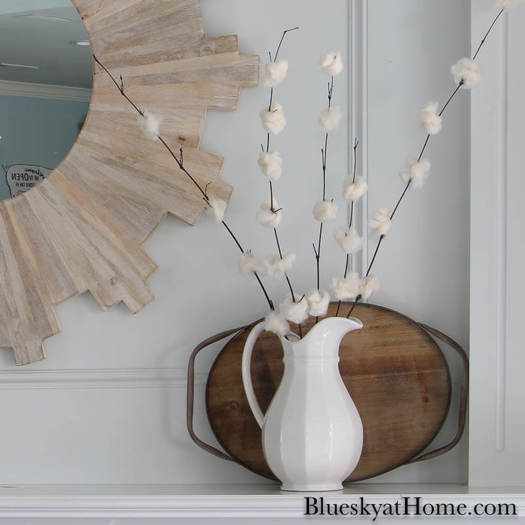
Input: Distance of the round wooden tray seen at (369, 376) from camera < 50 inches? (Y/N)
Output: N.
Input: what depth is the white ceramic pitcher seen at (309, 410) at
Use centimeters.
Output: 181.8
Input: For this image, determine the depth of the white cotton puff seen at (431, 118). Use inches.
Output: 72.7
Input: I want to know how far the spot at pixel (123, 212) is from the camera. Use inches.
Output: 81.6
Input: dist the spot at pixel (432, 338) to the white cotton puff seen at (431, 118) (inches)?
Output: 16.3
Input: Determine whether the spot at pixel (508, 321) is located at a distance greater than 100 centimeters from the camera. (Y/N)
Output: Y.
